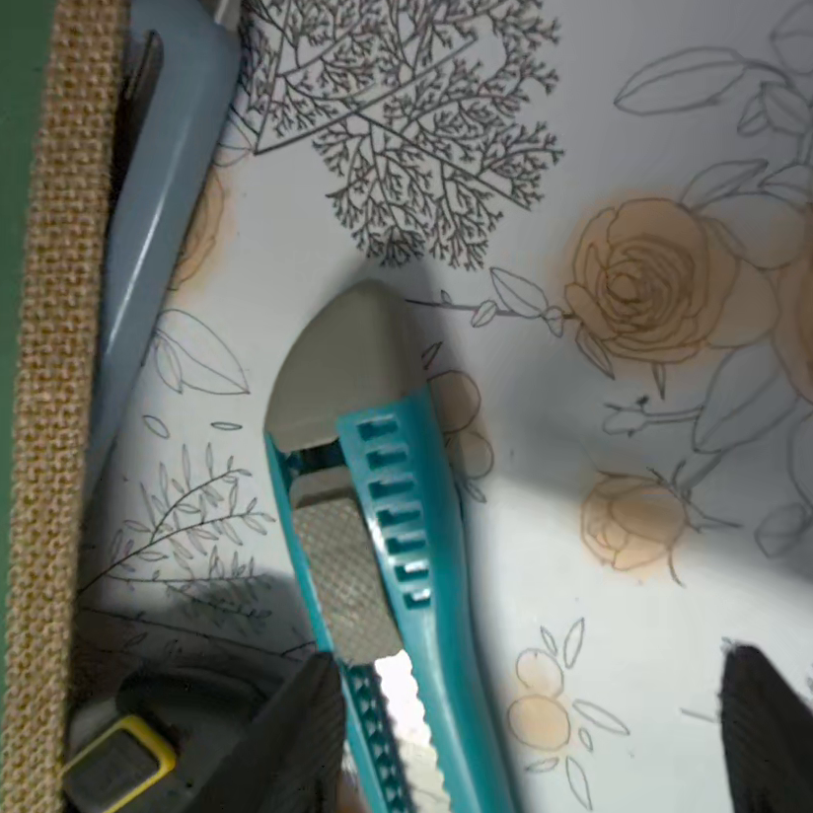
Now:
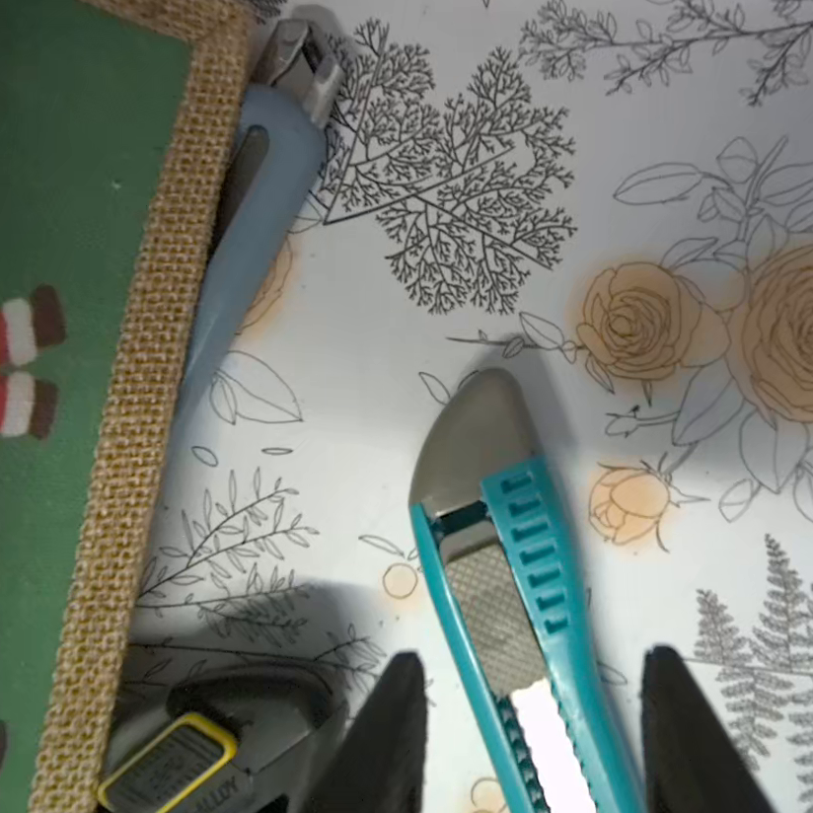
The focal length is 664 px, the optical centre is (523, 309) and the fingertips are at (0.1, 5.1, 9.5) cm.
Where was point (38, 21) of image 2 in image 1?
out of view
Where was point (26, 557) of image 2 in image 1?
out of view
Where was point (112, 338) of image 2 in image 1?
[14, 305]
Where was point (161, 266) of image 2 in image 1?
[56, 218]
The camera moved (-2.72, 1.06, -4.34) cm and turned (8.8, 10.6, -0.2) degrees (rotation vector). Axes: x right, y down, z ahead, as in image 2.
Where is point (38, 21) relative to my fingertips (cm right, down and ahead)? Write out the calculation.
Match in image 1: out of view, so can't triangulate
Estimated depth ≈ 13.6 cm
Right of the camera ≈ -10.0 cm
Down from the camera ≈ -5.5 cm
Offset = (right, down, depth) − fingertips = (-10.0, -5.5, 13.6) − (0.1, 5.1, 9.5) = (-10.1, -10.6, 4.1) cm
Is that point where the fingertips would close? no
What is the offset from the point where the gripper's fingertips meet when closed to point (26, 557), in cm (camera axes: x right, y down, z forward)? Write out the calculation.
Match in image 1: out of view, so can't triangulate
Estimated depth ≈ 14.6 cm
Right of the camera ≈ -11.0 cm
Down from the camera ≈ 5.1 cm
Offset = (right, down, depth) − fingertips = (-11.0, 5.1, 14.6) − (0.1, 5.1, 9.5) = (-11.1, 0.0, 5.1) cm
Is that point where the fingertips would close? no
